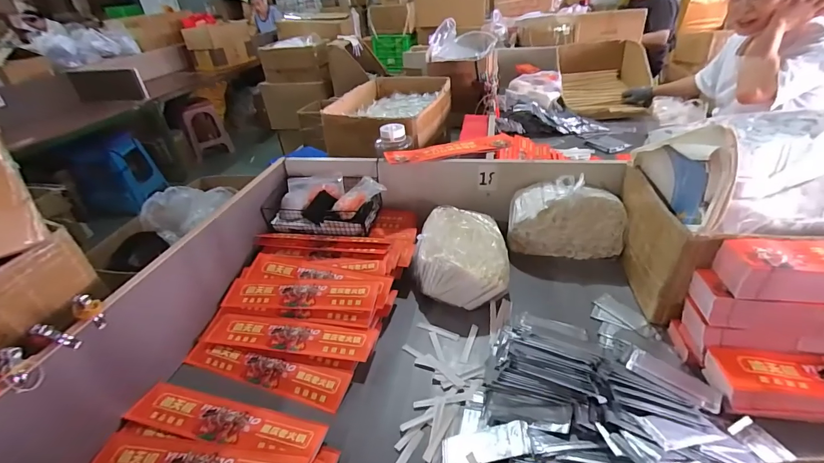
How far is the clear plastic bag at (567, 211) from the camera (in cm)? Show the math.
Edge pixels: (508, 218), (627, 218)
True size ≈ 28.5 cm
Size in pixels = 627 - 508 = 119 px
Focal length ≈ 380 px
Distance from the camera = focal length · true size / size in pixels = 380 · 28.5 / 119 = 91.0 cm
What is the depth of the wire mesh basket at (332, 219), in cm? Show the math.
Edge pixels: (280, 203), (380, 207)
True size ≈ 26.3 cm
Size in pixels = √((380 - 280)² + (207 - 203)²) = 100 px
Distance from the camera = focal length · true size / size in pixels = 380 · 26.3 / 100 = 99.9 cm
